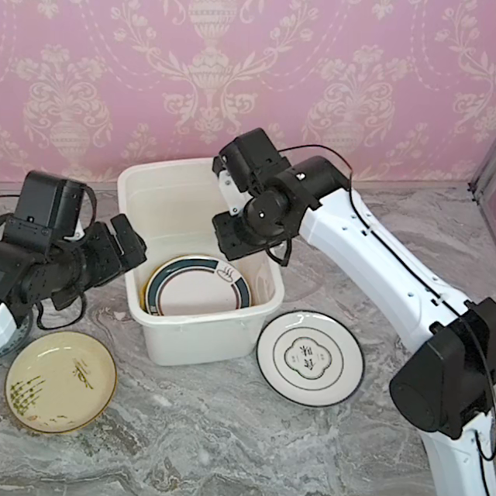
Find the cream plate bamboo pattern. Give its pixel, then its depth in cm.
(57, 381), 94.6 cm
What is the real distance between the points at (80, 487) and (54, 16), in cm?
75.7
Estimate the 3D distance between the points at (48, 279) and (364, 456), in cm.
59.8
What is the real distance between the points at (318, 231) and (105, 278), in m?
0.248
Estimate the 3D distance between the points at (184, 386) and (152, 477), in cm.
15.4
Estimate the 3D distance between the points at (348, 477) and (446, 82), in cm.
72.8
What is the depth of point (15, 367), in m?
0.944
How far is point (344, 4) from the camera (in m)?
0.958
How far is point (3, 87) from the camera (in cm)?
107.9
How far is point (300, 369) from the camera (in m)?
0.962
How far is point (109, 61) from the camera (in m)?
1.039
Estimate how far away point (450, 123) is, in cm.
114.6
